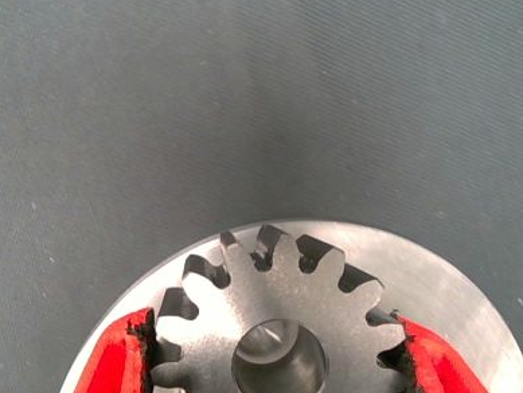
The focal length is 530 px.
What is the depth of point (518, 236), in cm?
15.4
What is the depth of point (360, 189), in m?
0.15
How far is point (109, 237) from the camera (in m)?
0.14
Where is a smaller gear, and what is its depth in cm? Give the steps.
Location: (274, 365)
Endpoints: (162, 346), (399, 375)
Size in the image = √((399 - 162)² + (375 - 346)²) = 239 px
Actual size ≈ 3.8 cm
Depth = focal length · actual size / size in the image = 530 · 3.8 / 239 = 8.4 cm
